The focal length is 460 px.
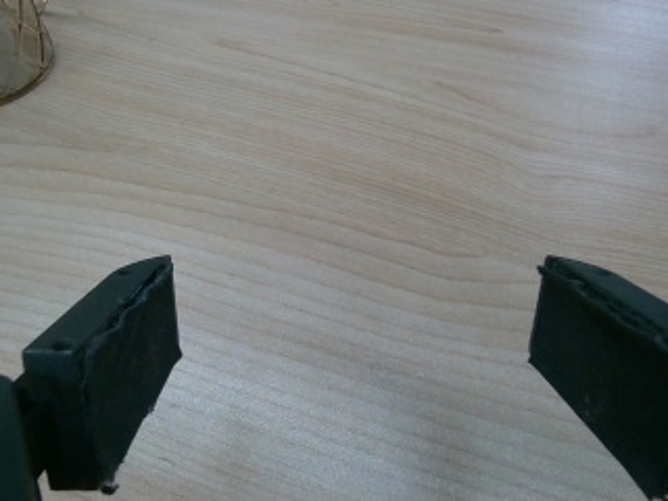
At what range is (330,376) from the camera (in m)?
0.14

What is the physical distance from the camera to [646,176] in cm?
18.7

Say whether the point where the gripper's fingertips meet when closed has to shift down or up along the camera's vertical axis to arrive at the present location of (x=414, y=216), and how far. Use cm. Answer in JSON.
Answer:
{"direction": "up", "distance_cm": 1.9}

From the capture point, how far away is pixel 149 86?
0.703ft

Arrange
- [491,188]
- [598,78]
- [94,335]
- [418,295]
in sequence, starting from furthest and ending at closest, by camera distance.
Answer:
1. [598,78]
2. [491,188]
3. [418,295]
4. [94,335]

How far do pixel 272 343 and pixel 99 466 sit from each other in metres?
0.08

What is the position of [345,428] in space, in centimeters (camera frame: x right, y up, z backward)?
(0.3, -5.0, -12.8)

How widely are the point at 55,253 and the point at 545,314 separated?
15.8cm

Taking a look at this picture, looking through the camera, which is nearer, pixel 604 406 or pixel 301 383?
pixel 604 406

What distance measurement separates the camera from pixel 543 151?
0.19 meters

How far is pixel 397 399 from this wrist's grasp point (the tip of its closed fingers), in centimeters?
4.5

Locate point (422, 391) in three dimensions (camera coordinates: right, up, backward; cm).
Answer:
(2.6, -4.2, -13.5)

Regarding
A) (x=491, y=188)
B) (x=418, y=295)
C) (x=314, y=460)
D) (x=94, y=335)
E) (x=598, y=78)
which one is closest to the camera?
(x=94, y=335)

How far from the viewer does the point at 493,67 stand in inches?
8.95

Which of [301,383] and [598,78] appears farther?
[598,78]

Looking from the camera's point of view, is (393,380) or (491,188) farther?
(491,188)

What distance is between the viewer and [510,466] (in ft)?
0.41

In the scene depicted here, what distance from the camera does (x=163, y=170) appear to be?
18.3 centimetres

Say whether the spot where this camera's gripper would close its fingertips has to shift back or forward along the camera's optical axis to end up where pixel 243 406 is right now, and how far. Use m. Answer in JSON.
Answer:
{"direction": "forward", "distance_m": 0.018}

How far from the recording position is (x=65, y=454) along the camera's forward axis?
0.06 m

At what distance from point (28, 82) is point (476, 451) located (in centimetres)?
24.4

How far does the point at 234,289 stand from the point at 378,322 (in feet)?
0.16

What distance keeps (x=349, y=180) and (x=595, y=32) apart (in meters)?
0.17

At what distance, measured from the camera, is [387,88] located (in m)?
0.22

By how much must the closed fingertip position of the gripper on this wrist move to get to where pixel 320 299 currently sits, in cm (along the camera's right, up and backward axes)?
(-0.9, -1.0, -3.9)

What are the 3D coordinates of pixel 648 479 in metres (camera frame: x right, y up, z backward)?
(0.047, -0.035, -0.070)

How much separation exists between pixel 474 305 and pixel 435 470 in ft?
0.18
